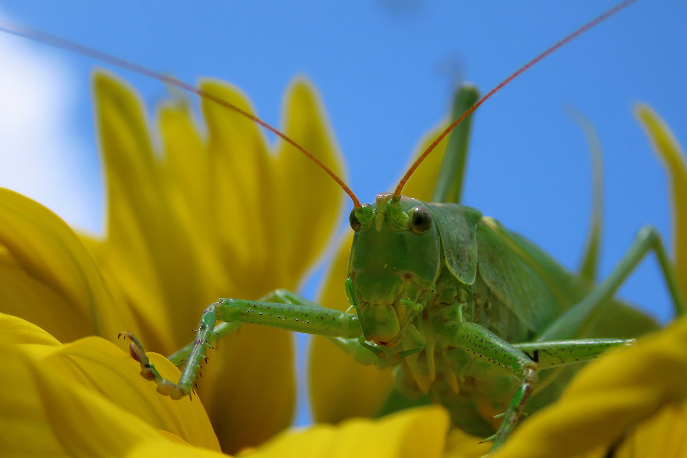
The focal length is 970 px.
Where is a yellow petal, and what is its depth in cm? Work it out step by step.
Location: (251, 272)
Opposite edges: (232, 88), (254, 445)
Apparent size = sqrt((254 - 232)**2 + (445 - 88)**2) = 358 px
Physical size ~ 3.6 cm
Depth = focal length * physical size / apparent size = 970 * 3.6 / 358 = 9.8 cm
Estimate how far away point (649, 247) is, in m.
0.105
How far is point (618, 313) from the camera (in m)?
0.105
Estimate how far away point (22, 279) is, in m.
0.073
